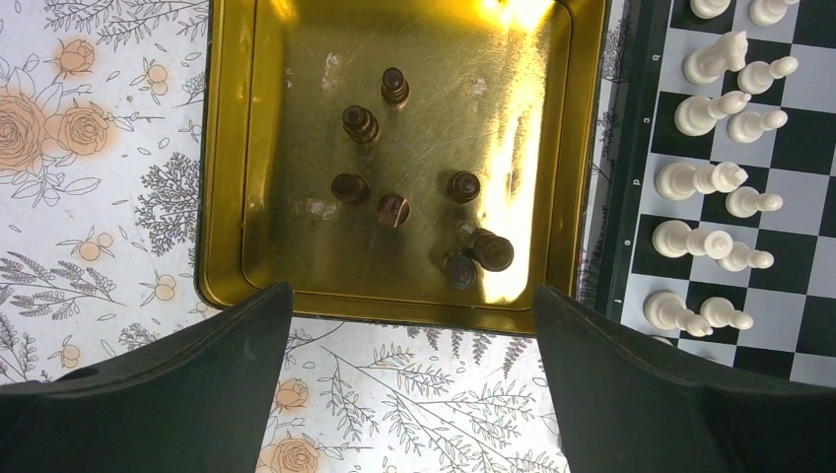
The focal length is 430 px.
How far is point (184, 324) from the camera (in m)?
0.239
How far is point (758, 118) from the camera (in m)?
0.205
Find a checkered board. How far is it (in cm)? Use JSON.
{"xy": [785, 293], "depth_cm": 22.1}
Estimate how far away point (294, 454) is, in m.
0.245
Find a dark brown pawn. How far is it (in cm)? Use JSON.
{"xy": [361, 127], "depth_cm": 19.6}
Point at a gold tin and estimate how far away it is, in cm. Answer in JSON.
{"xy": [495, 58], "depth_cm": 22.5}
